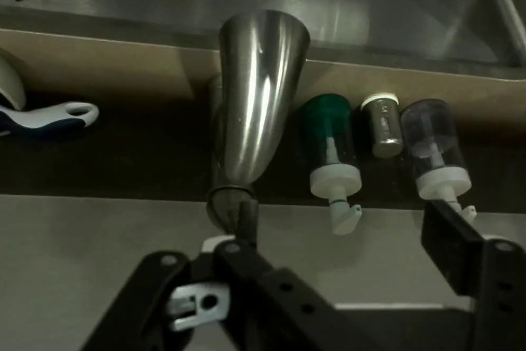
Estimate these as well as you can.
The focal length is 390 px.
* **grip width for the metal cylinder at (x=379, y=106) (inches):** 1.4
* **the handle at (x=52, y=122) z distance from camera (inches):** 16.5
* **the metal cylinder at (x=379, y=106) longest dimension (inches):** 3.2
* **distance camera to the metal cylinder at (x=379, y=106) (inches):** 18.8
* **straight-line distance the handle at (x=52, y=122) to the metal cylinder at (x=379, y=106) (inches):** 14.8
